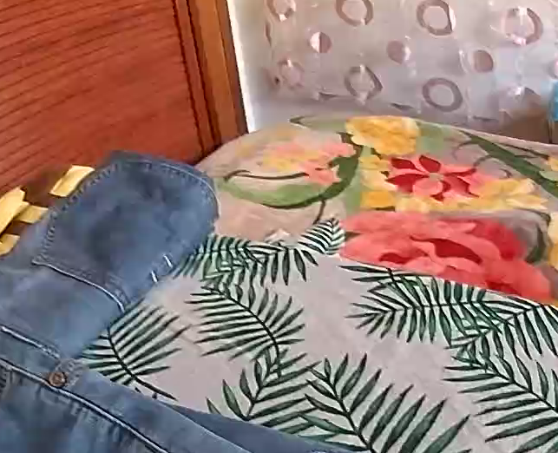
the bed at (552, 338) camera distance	31.0 cm.
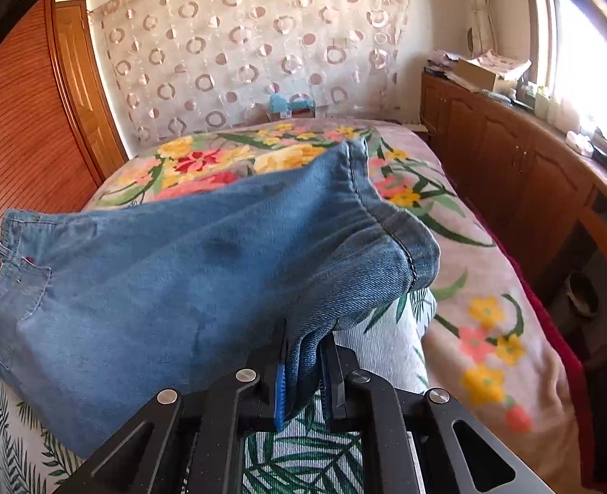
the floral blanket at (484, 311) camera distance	39.4 cm.
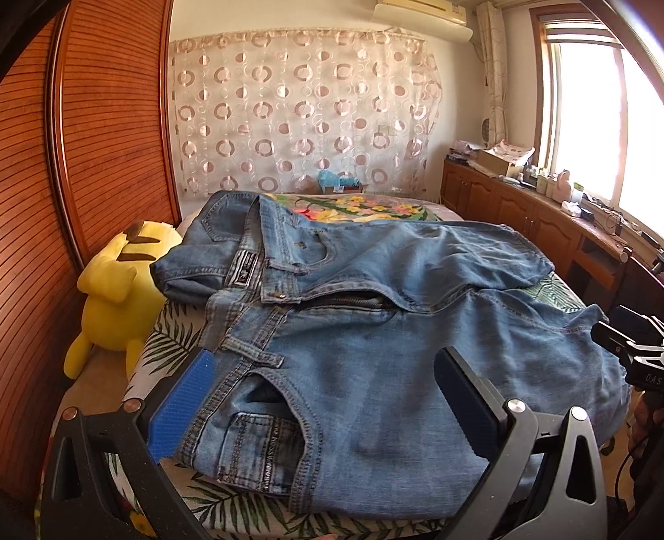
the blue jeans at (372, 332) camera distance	24.2 cm.
